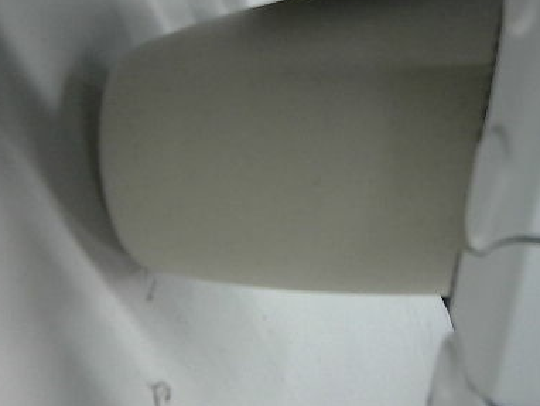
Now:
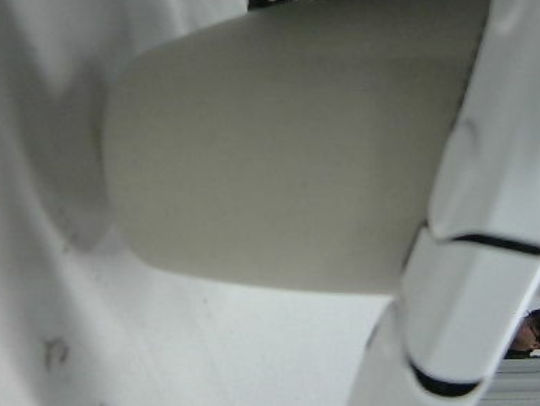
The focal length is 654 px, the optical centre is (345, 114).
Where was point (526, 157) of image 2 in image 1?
moved
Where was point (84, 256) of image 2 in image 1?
[164, 300]
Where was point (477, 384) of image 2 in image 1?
moved
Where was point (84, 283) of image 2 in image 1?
[169, 325]
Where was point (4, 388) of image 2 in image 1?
out of view
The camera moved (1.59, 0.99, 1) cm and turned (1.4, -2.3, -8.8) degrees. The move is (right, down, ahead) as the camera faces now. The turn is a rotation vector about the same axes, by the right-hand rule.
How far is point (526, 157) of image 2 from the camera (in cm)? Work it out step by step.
Match in image 1: it moved, so can't triangulate
Depth ≈ 7.7 cm
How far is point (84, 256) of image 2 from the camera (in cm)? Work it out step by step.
Match in image 1: (164, 300)
Lens distortion: small
With the camera's turn undone = (164, 300) rotated by (-1.4, 2.3, 8.8) degrees = (163, 287)
Disparity in x = 163 − 84 = 79 px
Pixels from centre = 163 − 345 = -182 px
Depth = (focal length × move right − pixels from centre × move ahead) ÷ disparity = (654 × 1.59 − (-182) × 1) ÷ 79 = (1039.86 − (-182)) ÷ 79 = 1221.86 ÷ 79 = 15.5 cm
